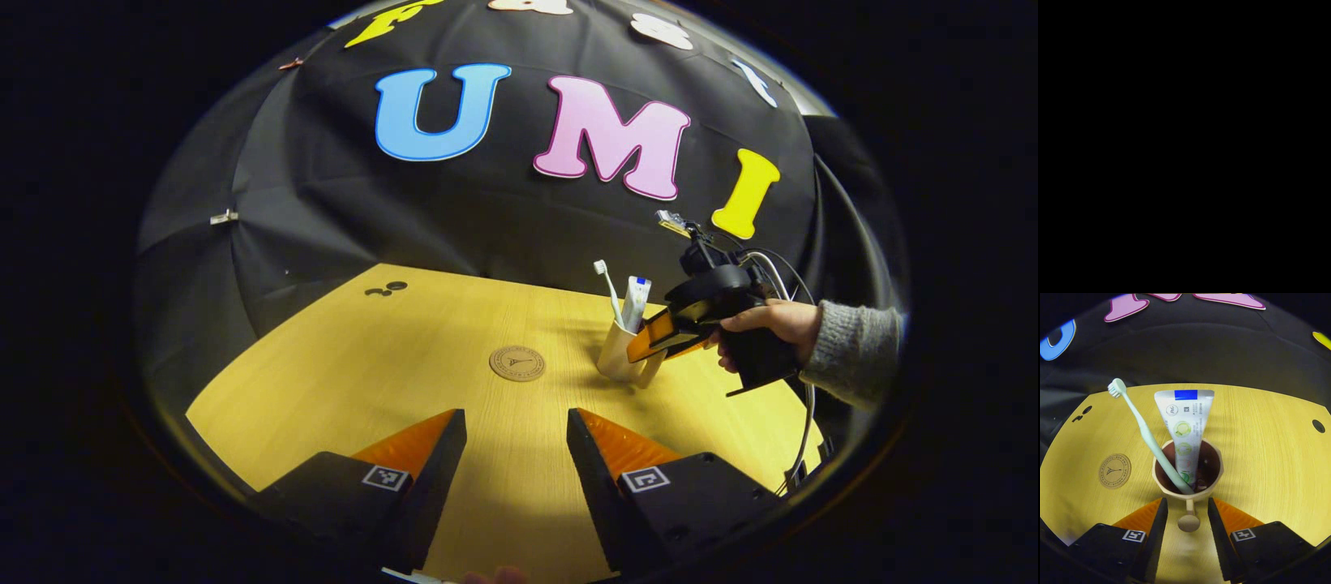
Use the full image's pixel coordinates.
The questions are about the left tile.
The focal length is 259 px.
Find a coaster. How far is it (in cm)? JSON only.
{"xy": [518, 363], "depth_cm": 39.2}
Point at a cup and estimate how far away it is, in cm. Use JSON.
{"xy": [616, 360], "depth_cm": 37.5}
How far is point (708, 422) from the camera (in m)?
0.286
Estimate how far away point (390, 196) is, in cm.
56.0
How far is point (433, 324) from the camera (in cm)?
46.4
